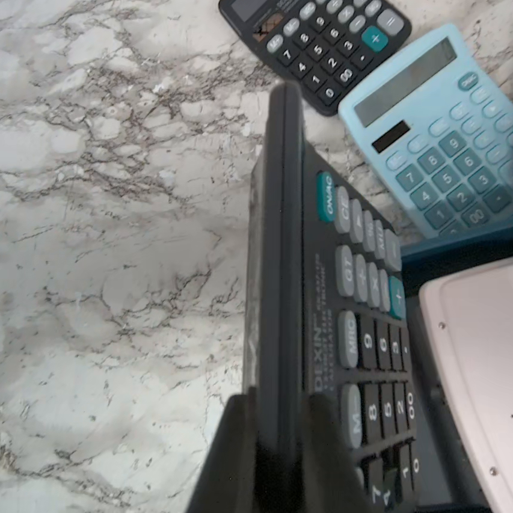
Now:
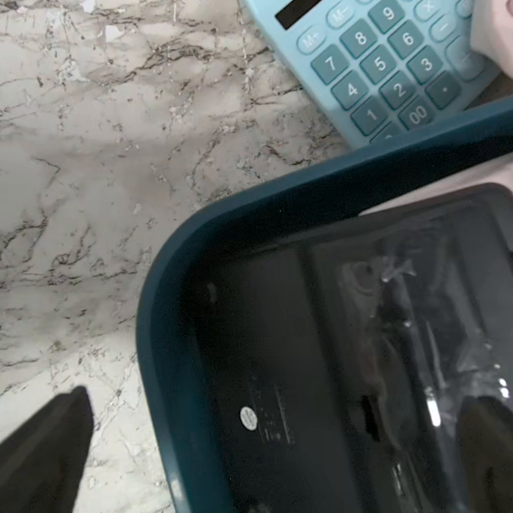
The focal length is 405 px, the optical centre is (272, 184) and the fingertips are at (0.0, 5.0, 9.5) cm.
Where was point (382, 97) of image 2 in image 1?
[448, 202]
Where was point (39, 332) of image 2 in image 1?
[201, 348]
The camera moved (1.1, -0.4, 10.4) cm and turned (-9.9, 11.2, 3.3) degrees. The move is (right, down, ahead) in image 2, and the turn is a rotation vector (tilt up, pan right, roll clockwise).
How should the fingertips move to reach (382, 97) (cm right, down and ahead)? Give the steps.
In image 1: (448, 202)
Lens distortion: small, but non-square pixels can throw off triangulation
Depth: about 23.0 cm
Right of the camera: about 6.2 cm
Down from the camera: about -4.6 cm
From the fingertips = (right, down, depth) - fingertips = (6.2, -4.6, 23.0) - (0.0, 5.0, 9.5) = (6.2, -9.6, 13.5) cm
Would the fingertips close on that exact spot? no
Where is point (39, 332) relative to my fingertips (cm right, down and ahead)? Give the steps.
In image 1: (201, 348)
Lens distortion: small
Without the rotation = (201, 348) rotated by (9.9, -11.2, -3.3) degrees = (129, 283)
Disparity in x = 129 - 39 = 90 px
Pixels from centre = 129 - 272 = -143 px
Depth = (focal length * move right - pixels from centre * move ahead) / disparity = (405 * 1.1 - (-143) * 10.4) / 90 = (445.5 - (-1487.2)) / 90 = 1932.7 / 90 = 21.5 cm
Right of the camera: about -12.3 cm
Down from the camera: about 7.4 cm
From the fingertips = (right, down, depth) - fingertips = (-12.3, 7.4, 21.5) - (0.0, 5.0, 9.5) = (-12.3, 2.4, 12.0) cm
Would the fingertips close on that exact spot? no
